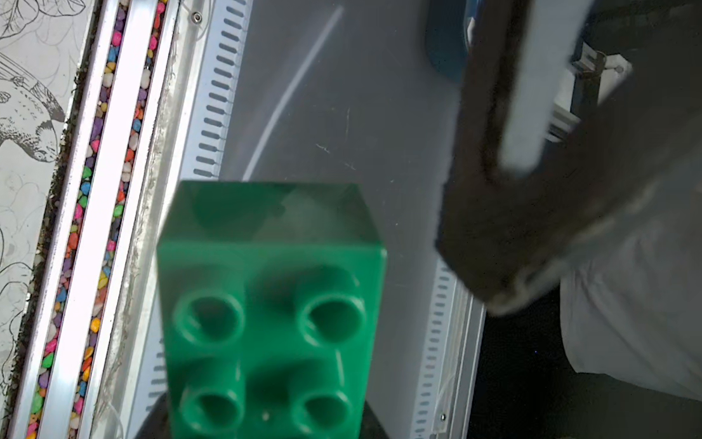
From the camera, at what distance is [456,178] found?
6.7 centimetres

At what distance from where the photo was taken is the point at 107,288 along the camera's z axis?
1.067 feet

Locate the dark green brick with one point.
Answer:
[269,316]

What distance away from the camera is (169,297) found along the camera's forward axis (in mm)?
58

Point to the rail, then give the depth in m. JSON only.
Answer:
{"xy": [95, 197], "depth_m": 0.309}

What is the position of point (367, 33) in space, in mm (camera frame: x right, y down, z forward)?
(15, -196, 477)

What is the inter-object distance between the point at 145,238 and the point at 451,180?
32.9cm

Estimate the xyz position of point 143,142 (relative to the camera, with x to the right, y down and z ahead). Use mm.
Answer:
(-174, -60, 328)

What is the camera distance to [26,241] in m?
0.280

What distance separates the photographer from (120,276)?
330 millimetres

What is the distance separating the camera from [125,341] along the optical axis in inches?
13.25

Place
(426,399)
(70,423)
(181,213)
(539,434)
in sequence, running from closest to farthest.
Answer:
(181,213)
(70,423)
(426,399)
(539,434)

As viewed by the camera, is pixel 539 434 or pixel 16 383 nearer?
pixel 16 383

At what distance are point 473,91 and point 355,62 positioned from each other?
0.429 m

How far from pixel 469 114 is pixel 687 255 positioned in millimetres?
838

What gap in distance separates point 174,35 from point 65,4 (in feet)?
0.280

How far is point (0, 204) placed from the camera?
0.870 feet

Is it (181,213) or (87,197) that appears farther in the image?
(87,197)

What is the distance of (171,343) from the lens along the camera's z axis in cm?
6.1
